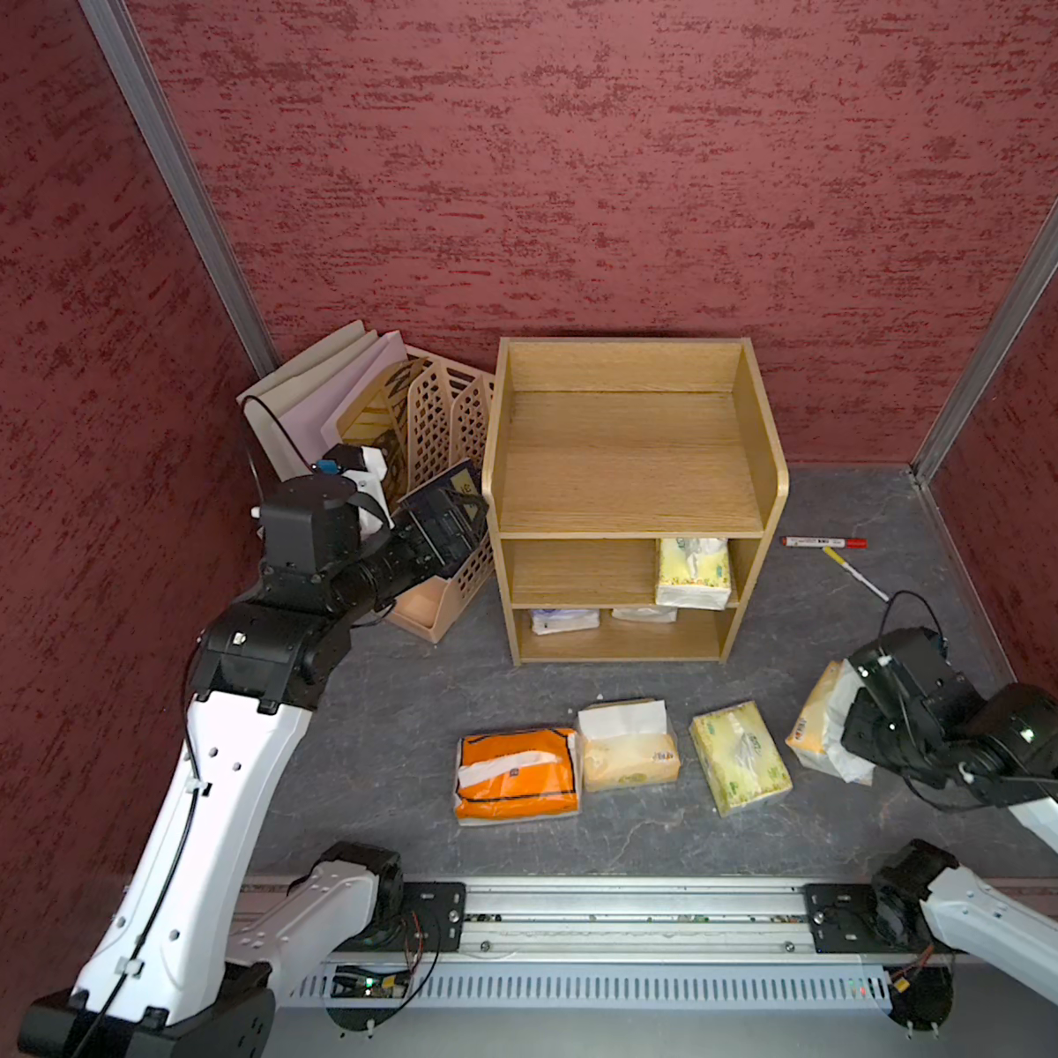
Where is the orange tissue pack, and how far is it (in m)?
(525, 773), 0.797 m
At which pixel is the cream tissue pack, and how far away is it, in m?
(629, 744), 0.838 m
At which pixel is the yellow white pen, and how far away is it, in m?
(831, 554), 1.100 m
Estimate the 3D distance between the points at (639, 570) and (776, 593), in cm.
30.0
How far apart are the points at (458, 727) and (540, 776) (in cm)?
17.4
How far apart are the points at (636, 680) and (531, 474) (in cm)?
37.2
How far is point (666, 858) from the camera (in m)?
0.803
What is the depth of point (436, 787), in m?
0.857
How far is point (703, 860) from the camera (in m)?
0.800
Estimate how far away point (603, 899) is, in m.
0.775
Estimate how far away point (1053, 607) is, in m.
0.930
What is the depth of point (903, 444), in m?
1.233
